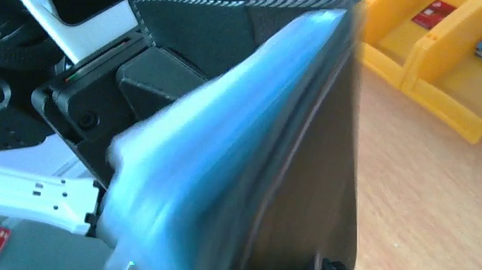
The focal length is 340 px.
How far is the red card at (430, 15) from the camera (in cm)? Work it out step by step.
Physical size ≈ 5.1 cm
Endpoints: (420, 24), (446, 3)
Size in pixels = √((446 - 420)² + (24 - 3)²) = 33 px
Distance = focal length · physical size / size in pixels = 340 · 5.1 / 33 = 52.5 cm
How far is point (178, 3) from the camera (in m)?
0.11
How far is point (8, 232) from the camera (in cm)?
74.3
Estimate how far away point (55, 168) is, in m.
0.75
